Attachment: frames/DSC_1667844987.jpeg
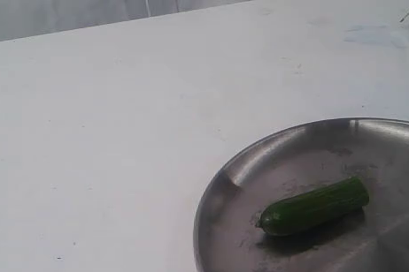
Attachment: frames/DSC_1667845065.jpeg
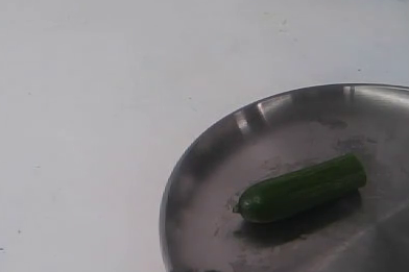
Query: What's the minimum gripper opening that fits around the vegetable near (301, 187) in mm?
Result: ~25 millimetres
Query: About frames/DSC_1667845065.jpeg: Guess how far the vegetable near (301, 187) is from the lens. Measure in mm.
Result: ~306 millimetres
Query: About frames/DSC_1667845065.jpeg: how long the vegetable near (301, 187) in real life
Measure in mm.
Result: ~86 millimetres
